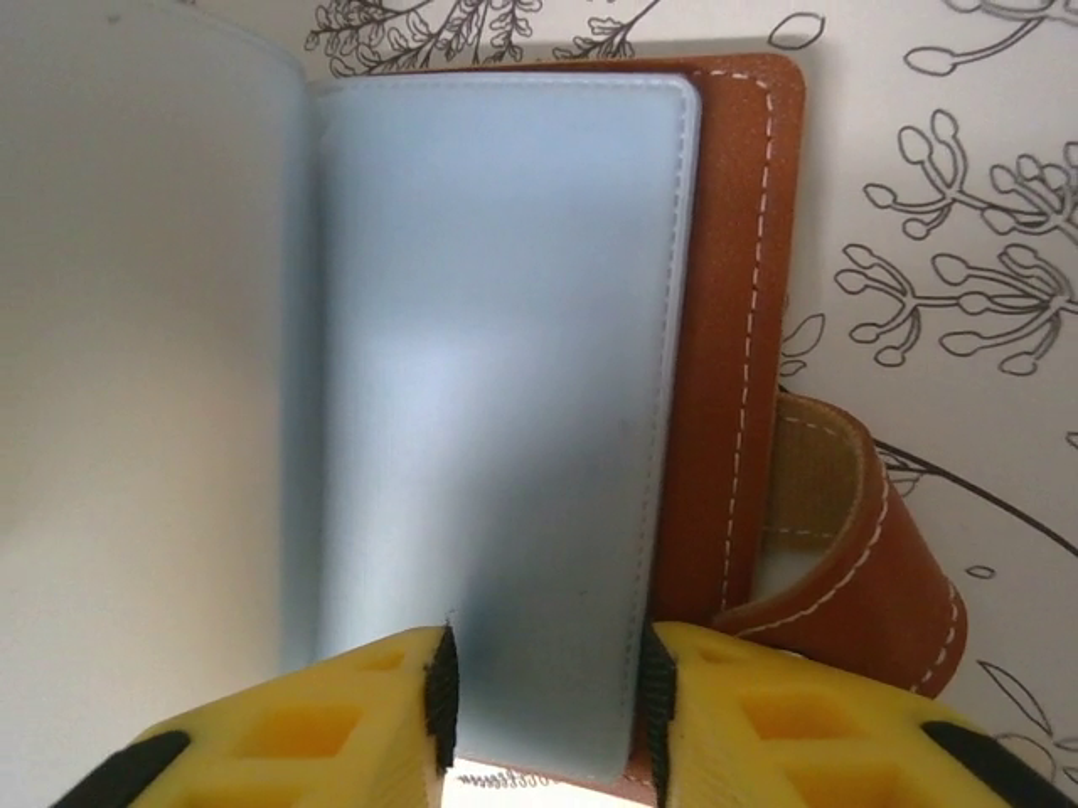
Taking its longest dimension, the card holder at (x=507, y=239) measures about ten centimetres.
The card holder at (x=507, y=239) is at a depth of nine centimetres.
